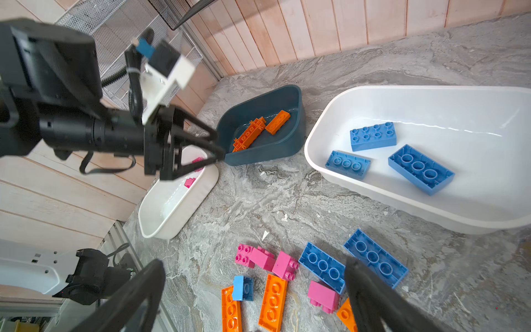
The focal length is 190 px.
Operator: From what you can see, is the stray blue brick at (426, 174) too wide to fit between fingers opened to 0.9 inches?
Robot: yes
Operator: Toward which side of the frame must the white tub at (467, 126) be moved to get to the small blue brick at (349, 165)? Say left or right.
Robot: left
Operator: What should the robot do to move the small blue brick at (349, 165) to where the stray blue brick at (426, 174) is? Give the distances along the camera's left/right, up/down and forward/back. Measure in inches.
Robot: 2.8 to the right; 0.4 down; 2.5 back
